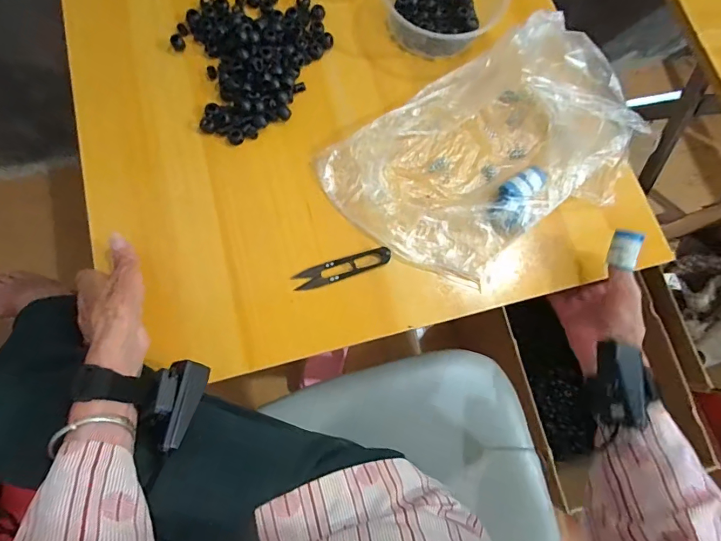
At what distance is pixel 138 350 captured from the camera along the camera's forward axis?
330 millimetres

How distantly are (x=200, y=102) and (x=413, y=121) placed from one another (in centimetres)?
24.4

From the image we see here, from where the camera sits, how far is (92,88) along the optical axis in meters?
0.46

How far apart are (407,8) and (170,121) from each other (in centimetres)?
31.5

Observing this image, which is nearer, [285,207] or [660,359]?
[285,207]

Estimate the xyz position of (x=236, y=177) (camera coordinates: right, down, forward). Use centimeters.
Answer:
(-13.9, -10.3, 44.8)

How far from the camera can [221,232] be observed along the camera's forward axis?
0.43 metres

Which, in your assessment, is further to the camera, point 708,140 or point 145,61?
point 708,140

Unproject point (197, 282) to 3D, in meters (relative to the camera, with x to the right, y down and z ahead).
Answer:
(-0.167, 0.012, 0.412)

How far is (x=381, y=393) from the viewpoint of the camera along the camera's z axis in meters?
0.50

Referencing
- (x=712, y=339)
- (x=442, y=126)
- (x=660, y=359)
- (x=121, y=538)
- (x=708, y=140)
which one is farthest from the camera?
(x=708, y=140)

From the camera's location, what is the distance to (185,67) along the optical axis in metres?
0.47

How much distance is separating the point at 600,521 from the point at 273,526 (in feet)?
0.89

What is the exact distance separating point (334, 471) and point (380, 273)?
0.628 feet

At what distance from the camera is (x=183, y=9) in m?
0.49

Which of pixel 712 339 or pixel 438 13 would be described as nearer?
pixel 438 13

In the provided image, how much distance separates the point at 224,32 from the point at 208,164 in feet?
0.52

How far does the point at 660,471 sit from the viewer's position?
33.8 centimetres

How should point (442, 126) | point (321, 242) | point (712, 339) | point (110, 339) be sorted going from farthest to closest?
1. point (712, 339)
2. point (442, 126)
3. point (321, 242)
4. point (110, 339)

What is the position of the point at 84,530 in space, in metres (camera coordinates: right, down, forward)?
(-0.170, 0.160, 0.244)

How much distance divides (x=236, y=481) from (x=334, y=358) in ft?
1.62

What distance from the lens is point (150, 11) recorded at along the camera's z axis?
1.587 feet

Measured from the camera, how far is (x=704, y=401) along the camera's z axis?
947 millimetres
